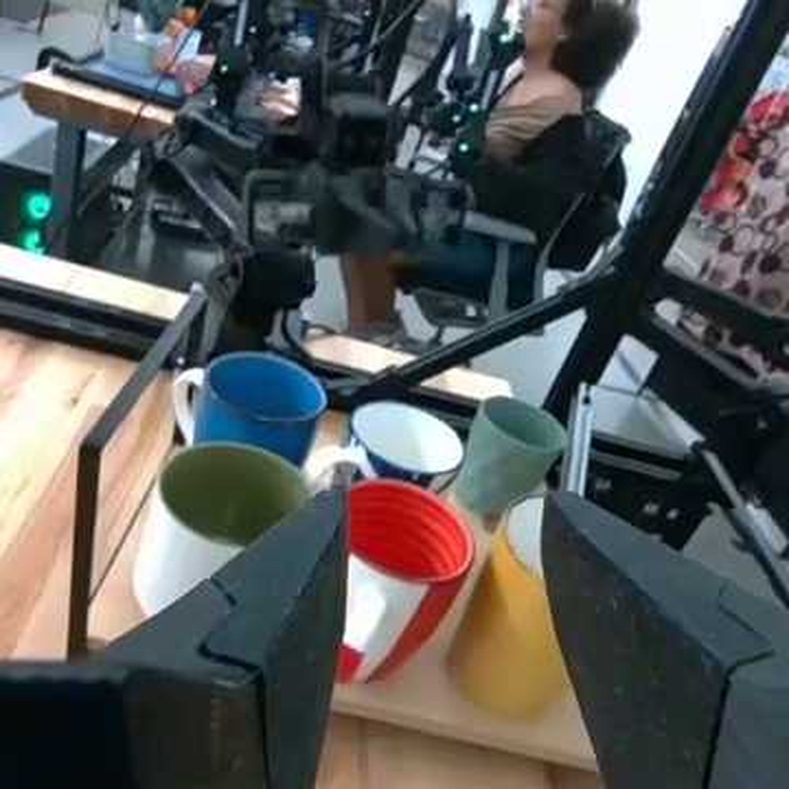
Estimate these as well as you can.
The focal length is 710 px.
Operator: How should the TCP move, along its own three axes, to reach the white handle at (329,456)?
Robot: You'd move 5.1 cm to the left, 14.0 cm down and 33.2 cm forward.
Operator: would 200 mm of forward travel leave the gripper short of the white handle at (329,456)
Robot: yes
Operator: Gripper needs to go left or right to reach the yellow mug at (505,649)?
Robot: Right, that's it.
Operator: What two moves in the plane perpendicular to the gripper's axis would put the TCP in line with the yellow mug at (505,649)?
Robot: In the tool frame, pointing the fingers straight at the yellow mug at (505,649) calls for a shift of 5.8 cm to the right and 23.3 cm down.
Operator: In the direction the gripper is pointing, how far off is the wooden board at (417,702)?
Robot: 25.8 cm more.
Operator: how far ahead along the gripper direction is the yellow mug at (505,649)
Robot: Close to 25.5 cm.
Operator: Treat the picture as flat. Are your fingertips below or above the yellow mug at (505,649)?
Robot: In the picture, the fingertips are above the yellow mug at (505,649).
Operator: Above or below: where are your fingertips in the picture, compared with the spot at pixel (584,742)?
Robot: The fingertips appear above the spot at pixel (584,742) in the picture.
